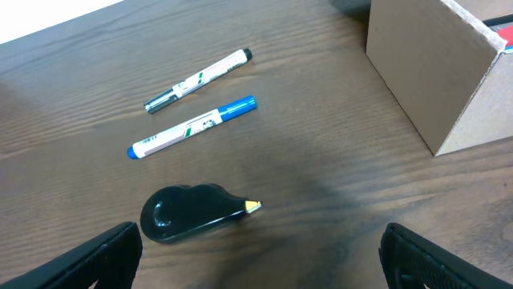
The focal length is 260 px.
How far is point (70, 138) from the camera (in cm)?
31.5
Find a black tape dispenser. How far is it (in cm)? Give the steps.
Position in the image: (188, 213)
Endpoints: (191, 186), (206, 229)
Apparent size = sqrt((206 - 191)^2 + (229 - 186)^2) = 46 px
Physical size: about 3.8 cm
Distance = focal length * physical size / apparent size = 260 * 3.8 / 46 = 21.5 cm
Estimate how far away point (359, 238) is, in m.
0.179
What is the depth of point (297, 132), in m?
0.240
